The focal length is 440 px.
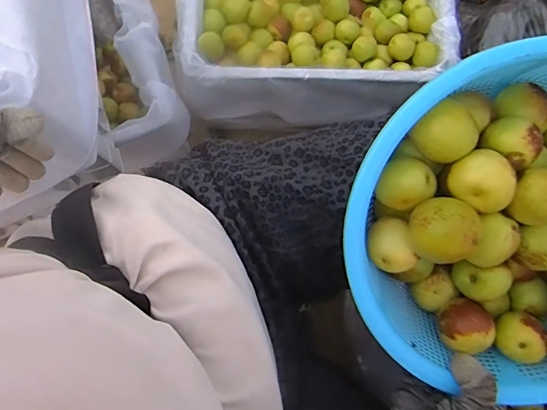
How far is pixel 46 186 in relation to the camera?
511 mm

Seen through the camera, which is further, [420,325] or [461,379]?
[420,325]

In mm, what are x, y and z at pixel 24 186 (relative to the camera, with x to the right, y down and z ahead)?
(-231, -18, 413)

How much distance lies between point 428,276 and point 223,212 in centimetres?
18.9

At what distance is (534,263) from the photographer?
33.4 cm

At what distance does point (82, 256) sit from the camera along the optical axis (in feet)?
1.124

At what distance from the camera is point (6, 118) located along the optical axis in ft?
1.047

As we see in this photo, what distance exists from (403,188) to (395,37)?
499 mm

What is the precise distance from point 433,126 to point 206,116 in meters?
0.512

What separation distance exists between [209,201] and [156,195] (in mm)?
51

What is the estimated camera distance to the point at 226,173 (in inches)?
16.33

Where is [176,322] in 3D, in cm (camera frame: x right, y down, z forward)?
(-7.1, 8.6, 33.5)

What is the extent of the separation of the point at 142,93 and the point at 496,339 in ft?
1.851

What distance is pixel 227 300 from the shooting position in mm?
338

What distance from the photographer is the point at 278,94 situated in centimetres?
72.1

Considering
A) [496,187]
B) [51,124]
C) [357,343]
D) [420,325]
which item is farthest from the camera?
[357,343]

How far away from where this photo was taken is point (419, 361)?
344mm

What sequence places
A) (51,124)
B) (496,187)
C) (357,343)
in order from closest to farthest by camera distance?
(496,187) → (51,124) → (357,343)

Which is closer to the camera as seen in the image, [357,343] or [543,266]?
[543,266]

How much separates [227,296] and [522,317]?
0.773 ft

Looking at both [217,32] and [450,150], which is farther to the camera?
[217,32]

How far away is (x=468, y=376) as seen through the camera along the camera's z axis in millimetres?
335

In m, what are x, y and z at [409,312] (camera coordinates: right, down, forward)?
(0.115, 0.090, 0.381)
